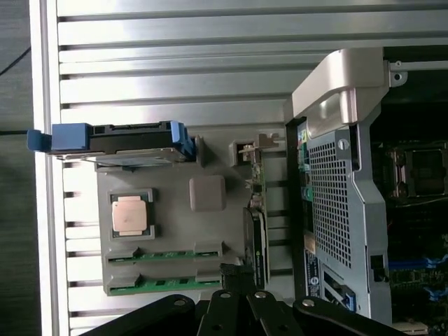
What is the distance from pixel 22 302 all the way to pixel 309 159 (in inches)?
55.99

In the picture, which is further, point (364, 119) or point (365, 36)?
point (365, 36)

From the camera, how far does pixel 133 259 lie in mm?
338

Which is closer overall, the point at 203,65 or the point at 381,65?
the point at 381,65

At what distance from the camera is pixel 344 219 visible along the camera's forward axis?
24.0 cm

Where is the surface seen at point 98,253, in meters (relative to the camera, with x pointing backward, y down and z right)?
(-0.368, 0.110, -0.168)

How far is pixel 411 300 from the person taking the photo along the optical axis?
355 millimetres

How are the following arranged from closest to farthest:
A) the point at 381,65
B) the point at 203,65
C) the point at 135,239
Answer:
the point at 381,65 → the point at 135,239 → the point at 203,65

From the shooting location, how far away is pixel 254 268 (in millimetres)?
292

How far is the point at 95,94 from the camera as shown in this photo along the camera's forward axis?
1.219ft

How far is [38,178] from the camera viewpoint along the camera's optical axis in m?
0.368

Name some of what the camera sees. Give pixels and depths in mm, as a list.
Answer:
- square copper-topped processor chip [131,215]: 346 mm
- dark expansion card [256,231]: 289 mm
- hard drive [133,142]: 216 mm
- ram [165,282]: 351 mm

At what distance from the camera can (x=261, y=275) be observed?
29.1 centimetres

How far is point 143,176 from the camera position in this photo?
0.362m

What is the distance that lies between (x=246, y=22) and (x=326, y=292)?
0.370 meters

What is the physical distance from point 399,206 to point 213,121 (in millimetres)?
267

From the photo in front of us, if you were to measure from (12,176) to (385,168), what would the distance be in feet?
4.704

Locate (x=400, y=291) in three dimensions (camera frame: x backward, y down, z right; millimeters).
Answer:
(-356, 157, 231)
